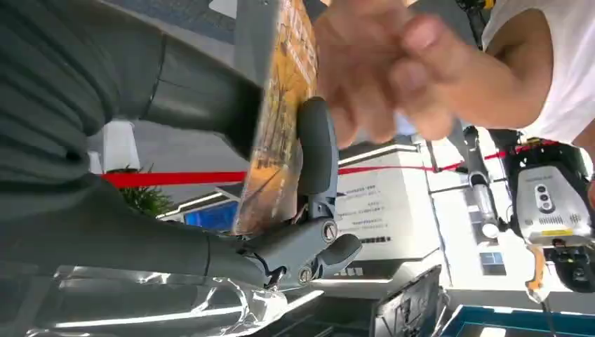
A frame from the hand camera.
Q1. Find the distance between point (332, 287) and the camera.
A1. Approximately 6.19 meters

Q2. Which lies at the greater depth: point (138, 179) or point (396, 213)?
A2. Point (396, 213)

Q3. Given point (523, 187) and point (335, 285), return the one farther from the camera.
A3. Point (335, 285)

Q4. Point (191, 25) closer than 1 meter to the lens?
A4. No

Q5. How much distance lies between point (335, 285) and point (95, 159), point to point?
A5. Approximately 4.81 meters

Q6. Estimate how far from the lens point (95, 159) is.
A6. Approximately 3.25 meters

